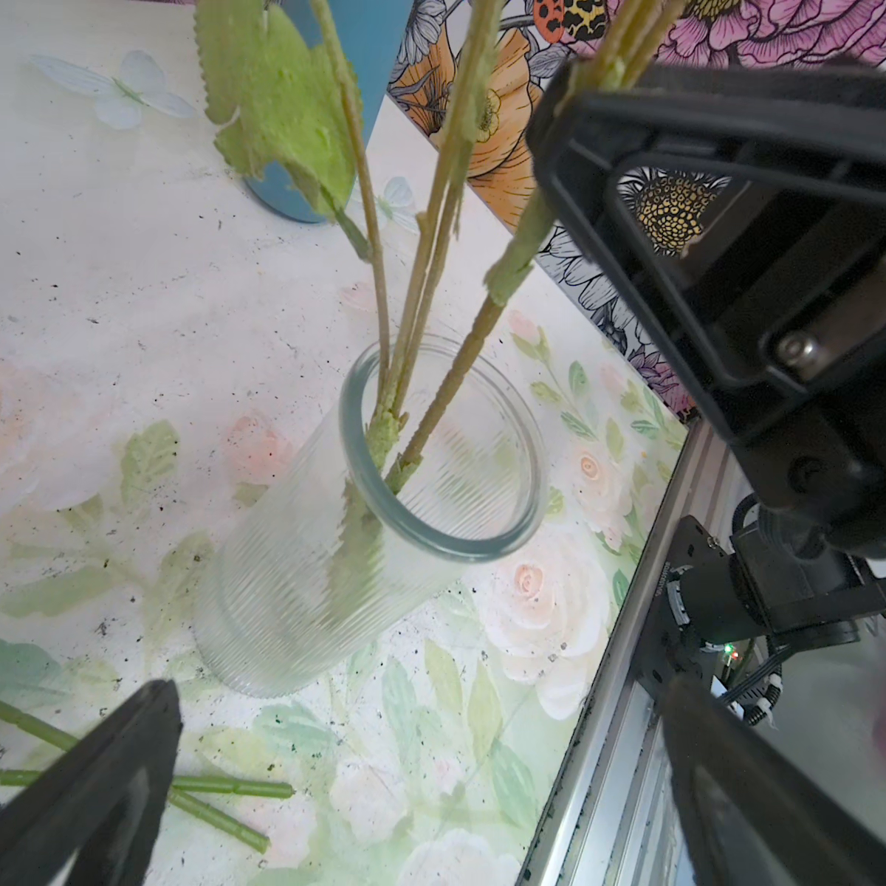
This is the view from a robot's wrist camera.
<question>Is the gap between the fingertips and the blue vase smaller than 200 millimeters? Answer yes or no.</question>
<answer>No</answer>
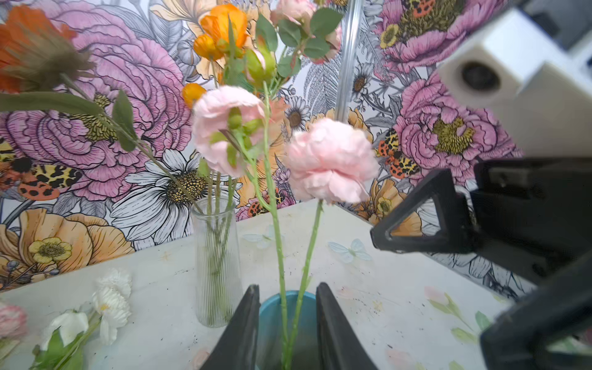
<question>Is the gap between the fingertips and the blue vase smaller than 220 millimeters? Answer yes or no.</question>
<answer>Yes</answer>
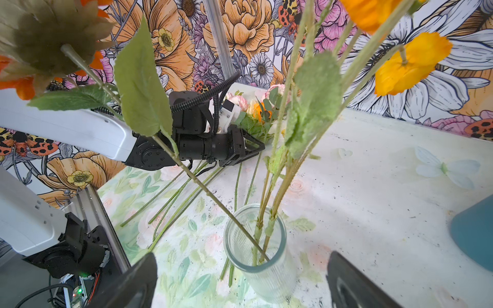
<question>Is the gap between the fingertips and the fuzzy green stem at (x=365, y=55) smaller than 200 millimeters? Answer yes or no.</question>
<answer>Yes</answer>
